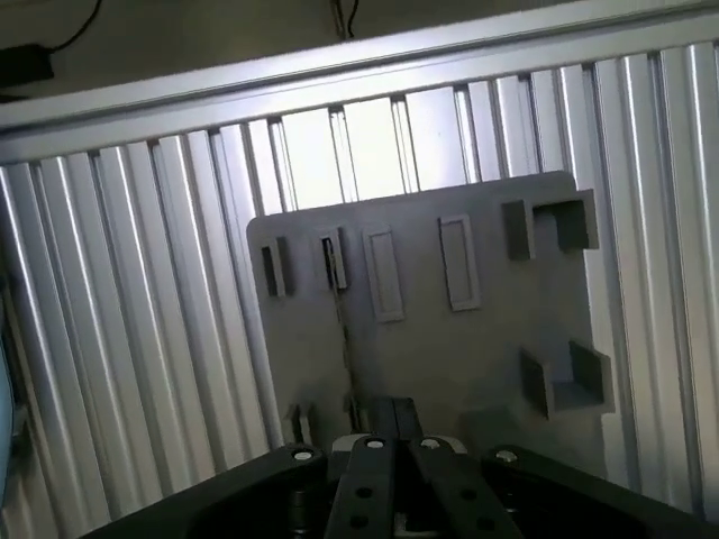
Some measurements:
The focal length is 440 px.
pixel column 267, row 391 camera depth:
12 inches
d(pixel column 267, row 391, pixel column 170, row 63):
43 inches
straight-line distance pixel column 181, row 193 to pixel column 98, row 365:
5 inches
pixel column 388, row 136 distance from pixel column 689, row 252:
8 inches
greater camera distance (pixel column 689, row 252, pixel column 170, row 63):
pixel column 170, row 63
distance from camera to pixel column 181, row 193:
11 inches
